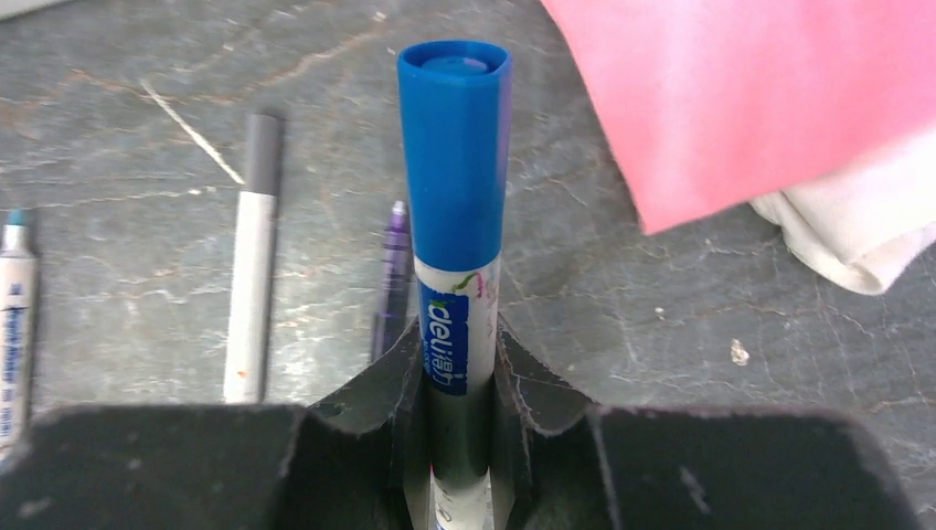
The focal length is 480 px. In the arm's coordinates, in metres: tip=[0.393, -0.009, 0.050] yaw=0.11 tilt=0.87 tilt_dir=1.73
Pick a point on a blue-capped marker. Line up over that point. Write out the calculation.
Blue-capped marker: pixel (466, 93)
Where the gripper would land: (460, 320)
Gap right in the picture ~ 0.006 m
Gap up in the picture ~ 0.040 m
Picture right, in the arm's axes = (cos(yaw), sin(yaw)) = (cos(0.11), sin(0.11)) = (0.994, 0.110)
Picture up, in the arm's axes = (-sin(yaw), cos(yaw)) = (-0.110, 0.994)
Move = gap right * picture right + gap up * picture up = 0.006 * (0.994, 0.110) + 0.040 * (-0.110, 0.994) = (0.002, 0.040) m
Target = tip + move = (0.393, -0.009) + (0.002, 0.040) = (0.395, 0.031) m
Length of the move = sqrt(0.002**2 + 0.040**2) = 0.040 m
Lined up already (within 0.02 m)? 0.040 >= 0.02, so no
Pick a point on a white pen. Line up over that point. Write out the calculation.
White pen: pixel (255, 236)
Where the gripper would land: (460, 320)
Gap right in the picture ~ -0.082 m
Gap up in the picture ~ 0.028 m
Picture right, in the arm's axes = (cos(yaw), sin(yaw)) = (cos(0.11), sin(0.11)) = (0.994, 0.110)
Picture up, in the arm's axes = (-sin(yaw), cos(yaw)) = (-0.110, 0.994)
Move = gap right * picture right + gap up * picture up = -0.082 * (0.994, 0.110) + 0.028 * (-0.110, 0.994) = (-0.085, 0.019) m
Target = tip + move = (0.393, -0.009) + (-0.085, 0.019) = (0.308, 0.010) m
Length of the move = sqrt((-0.085)**2 + 0.019**2) = 0.087 m
Lined up already (within 0.02 m)? 0.087 >= 0.02, so no
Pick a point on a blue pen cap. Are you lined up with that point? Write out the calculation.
Blue pen cap: pixel (439, 148)
Where the gripper would land: (460, 320)
Gap right in the picture ~ 0.003 m
Gap up in the picture ~ 0.034 m
Picture right, in the arm's axes = (cos(yaw), sin(yaw)) = (cos(0.11), sin(0.11)) = (0.994, 0.110)
Picture up, in the arm's axes = (-sin(yaw), cos(yaw)) = (-0.110, 0.994)
Move = gap right * picture right + gap up * picture up = 0.003 * (0.994, 0.110) + 0.034 * (-0.110, 0.994) = (-0.001, 0.034) m
Target = tip + move = (0.393, -0.009) + (-0.001, 0.034) = (0.392, 0.025) m
Length of the move = sqrt((-0.001)**2 + 0.034**2) = 0.034 m
Lined up (within 0.02 m)? 0.034 >= 0.02, so no
